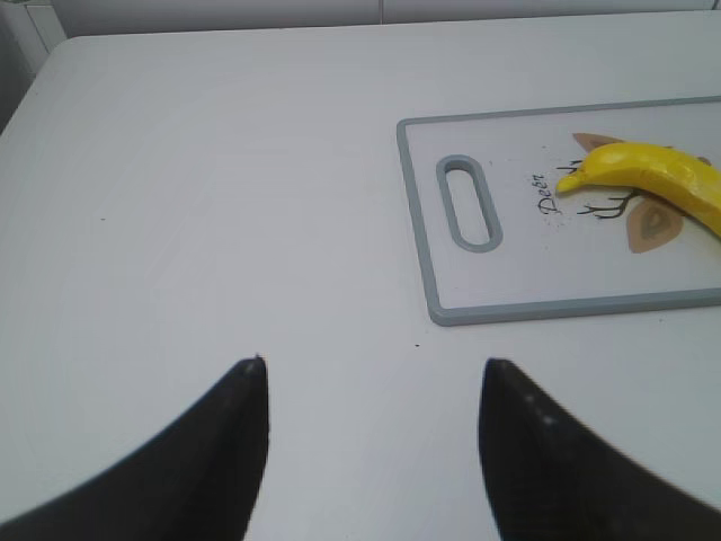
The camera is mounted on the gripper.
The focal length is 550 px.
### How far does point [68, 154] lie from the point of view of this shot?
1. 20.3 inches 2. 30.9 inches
1

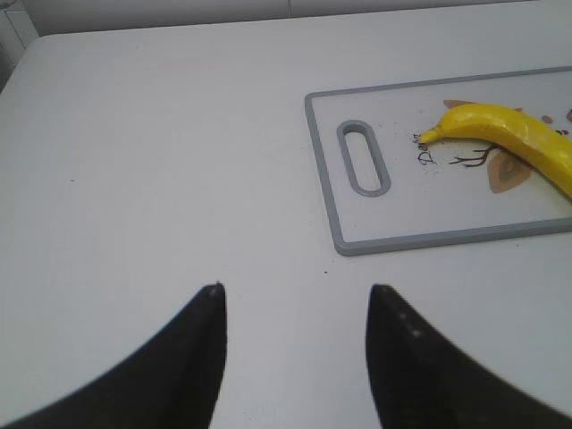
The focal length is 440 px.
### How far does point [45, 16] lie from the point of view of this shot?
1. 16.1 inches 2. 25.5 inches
2

